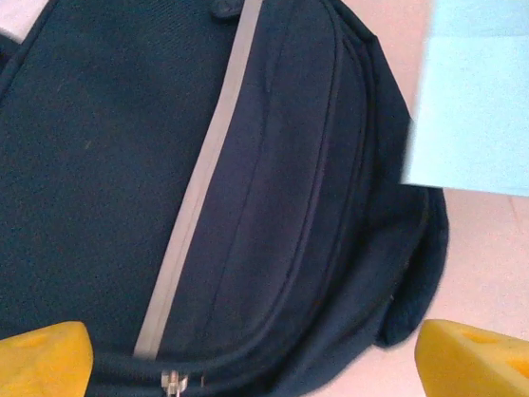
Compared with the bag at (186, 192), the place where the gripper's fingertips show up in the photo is lower.
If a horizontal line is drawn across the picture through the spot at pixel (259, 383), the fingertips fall above it.
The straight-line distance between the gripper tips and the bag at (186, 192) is 9.3 centimetres.
